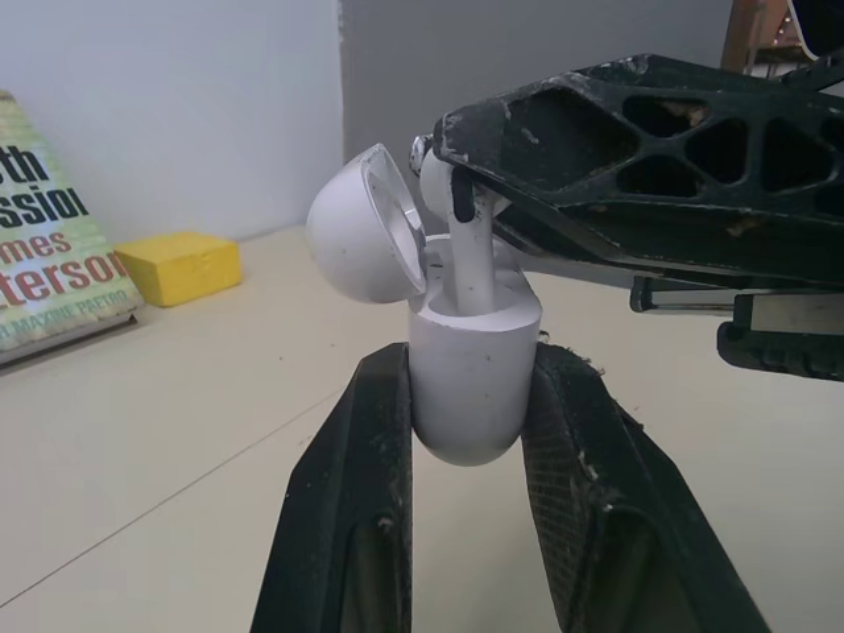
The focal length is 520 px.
How wide should I open the fingers to get around the lid?
About 0.7 in across.
Can you measure the case to the lid?
roughly 1.1 in
